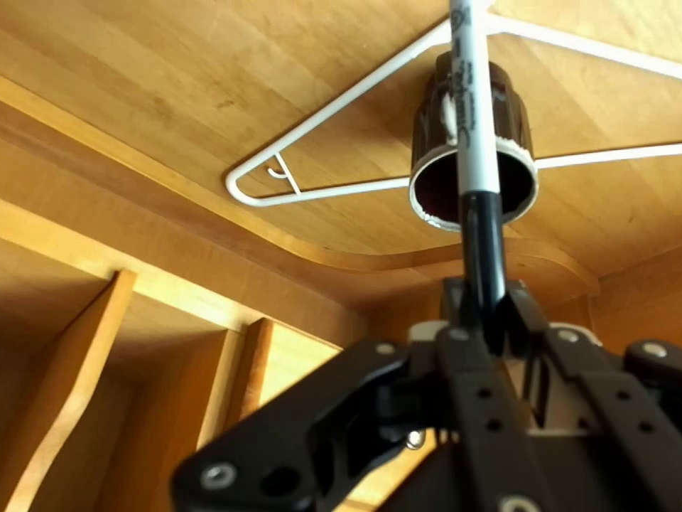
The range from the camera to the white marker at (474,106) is 16.3 centimetres.
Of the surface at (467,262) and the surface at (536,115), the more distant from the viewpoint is the surface at (536,115).
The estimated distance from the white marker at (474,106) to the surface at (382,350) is 8.9 centimetres.
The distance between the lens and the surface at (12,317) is 31.4 centimetres.
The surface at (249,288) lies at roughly 49.0 centimetres from the camera.
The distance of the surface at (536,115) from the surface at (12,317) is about 34.6 centimetres.
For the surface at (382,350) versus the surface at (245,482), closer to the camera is the surface at (245,482).
